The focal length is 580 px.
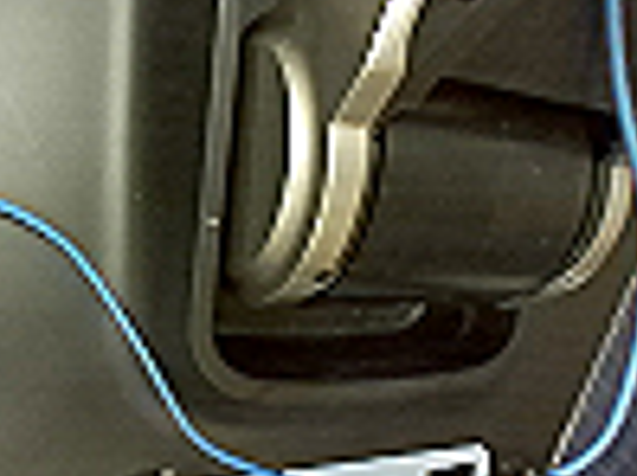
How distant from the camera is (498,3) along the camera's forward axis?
187 millimetres

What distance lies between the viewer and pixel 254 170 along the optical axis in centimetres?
24.3

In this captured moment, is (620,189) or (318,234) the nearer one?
(318,234)

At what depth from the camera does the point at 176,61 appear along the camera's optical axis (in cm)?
26.1

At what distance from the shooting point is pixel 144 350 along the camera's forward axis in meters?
0.262

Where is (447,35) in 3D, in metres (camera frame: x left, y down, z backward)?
(-0.040, -0.064, -0.193)

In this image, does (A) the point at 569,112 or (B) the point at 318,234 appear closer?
(B) the point at 318,234

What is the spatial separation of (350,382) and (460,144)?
13.3cm

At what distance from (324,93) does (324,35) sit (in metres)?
0.022

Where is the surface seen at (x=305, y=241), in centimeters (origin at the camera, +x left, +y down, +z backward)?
(0.5, 0.1, -22.1)

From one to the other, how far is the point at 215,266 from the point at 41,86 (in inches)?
4.37

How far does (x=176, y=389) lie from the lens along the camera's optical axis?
10.69 inches

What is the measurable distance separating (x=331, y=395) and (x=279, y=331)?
0.228 feet

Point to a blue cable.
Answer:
(61, 234)

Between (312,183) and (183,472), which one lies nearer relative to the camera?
(312,183)

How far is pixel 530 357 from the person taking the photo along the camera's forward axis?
40.7cm

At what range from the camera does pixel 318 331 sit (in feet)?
1.199

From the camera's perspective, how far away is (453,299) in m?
0.294
